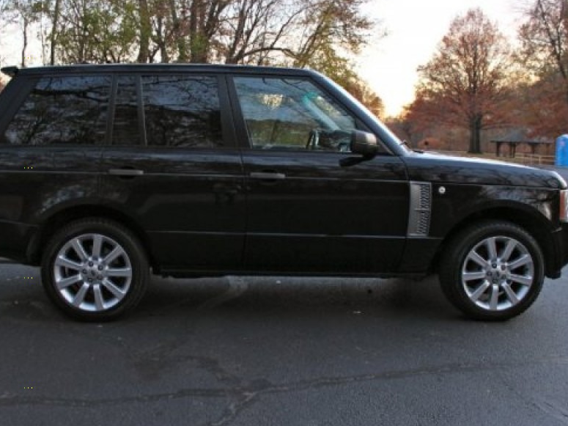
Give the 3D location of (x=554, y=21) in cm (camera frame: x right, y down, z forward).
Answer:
(2421, -1720, 4703)

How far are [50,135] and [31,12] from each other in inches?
664

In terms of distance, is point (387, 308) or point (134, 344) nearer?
point (134, 344)

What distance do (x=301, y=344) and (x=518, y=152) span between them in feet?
212

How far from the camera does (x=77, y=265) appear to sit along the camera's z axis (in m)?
3.88

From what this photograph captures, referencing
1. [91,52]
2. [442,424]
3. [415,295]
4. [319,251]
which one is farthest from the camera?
[91,52]

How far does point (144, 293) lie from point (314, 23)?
19419 millimetres

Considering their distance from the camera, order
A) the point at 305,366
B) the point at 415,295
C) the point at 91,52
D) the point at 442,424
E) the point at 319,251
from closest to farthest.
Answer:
the point at 442,424
the point at 305,366
the point at 319,251
the point at 415,295
the point at 91,52

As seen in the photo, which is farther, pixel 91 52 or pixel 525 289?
pixel 91 52

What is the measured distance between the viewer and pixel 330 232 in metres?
4.00

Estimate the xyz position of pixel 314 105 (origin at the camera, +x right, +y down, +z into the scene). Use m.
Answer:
(0.24, -0.86, 4.08)

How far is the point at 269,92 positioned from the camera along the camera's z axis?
13.4ft

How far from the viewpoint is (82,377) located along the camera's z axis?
3.11 meters

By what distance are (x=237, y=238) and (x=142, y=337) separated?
100 centimetres

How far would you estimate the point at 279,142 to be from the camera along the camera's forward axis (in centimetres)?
400

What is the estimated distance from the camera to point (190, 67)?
405 centimetres

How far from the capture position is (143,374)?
3178 millimetres

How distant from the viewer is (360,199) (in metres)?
3.97

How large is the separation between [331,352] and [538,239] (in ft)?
6.52

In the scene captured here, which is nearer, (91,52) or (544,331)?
(544,331)

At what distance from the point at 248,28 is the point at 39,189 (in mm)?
19260

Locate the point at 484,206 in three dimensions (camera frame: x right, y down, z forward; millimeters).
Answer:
(1540, -54, 4072)

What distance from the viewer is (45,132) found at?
3.94 m
